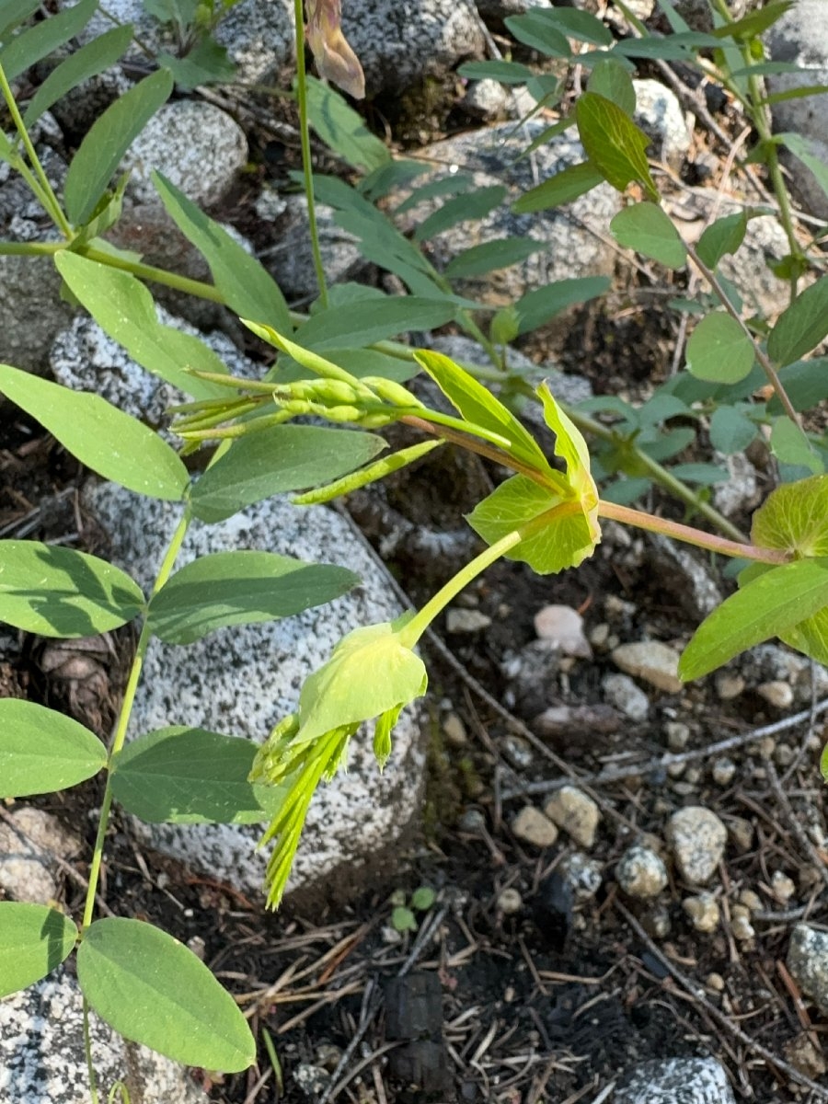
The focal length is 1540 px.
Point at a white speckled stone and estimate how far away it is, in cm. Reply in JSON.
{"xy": [270, 689], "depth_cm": 36.3}
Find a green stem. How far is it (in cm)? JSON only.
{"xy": [123, 723], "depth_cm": 29.0}
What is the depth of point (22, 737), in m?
0.277
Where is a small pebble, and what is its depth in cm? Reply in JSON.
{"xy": [696, 843], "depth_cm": 37.6}
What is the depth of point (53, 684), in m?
0.371
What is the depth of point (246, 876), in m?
0.361
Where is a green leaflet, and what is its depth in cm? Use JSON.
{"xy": [239, 592], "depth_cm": 29.2}
